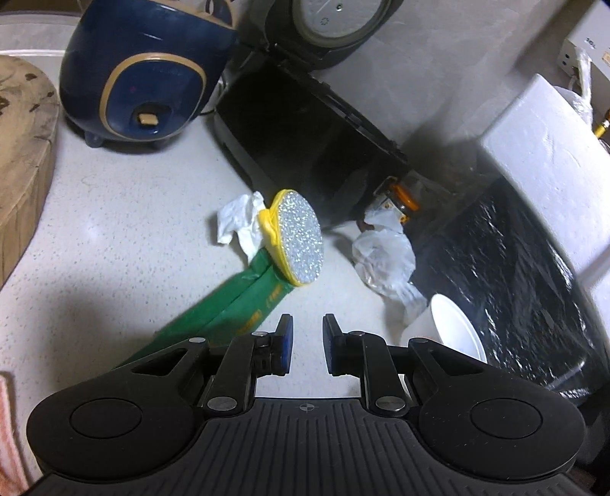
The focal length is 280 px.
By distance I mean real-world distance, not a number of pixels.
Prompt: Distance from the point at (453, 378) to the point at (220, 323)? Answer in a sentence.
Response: The actual distance between the point at (220, 323) and the point at (453, 378) is close to 18.9 cm.

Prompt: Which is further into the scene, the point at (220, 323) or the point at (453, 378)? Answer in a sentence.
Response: Depth comparison of the point at (220, 323) and the point at (453, 378): the farther is the point at (220, 323).

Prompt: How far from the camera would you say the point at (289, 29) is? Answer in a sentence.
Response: The z-distance from the camera to the point at (289, 29) is 38.4 cm.

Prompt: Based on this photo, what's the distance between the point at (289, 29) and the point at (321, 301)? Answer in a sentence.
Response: The distance from the point at (289, 29) to the point at (321, 301) is 44.4 cm.

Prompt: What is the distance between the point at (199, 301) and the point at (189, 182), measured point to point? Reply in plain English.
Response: Straight-line distance, the point at (199, 301) to the point at (189, 182): 16.8 cm.

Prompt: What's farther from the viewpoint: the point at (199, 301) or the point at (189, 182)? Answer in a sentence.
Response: Seen from the camera, of the point at (199, 301) and the point at (189, 182) the further one is the point at (189, 182).

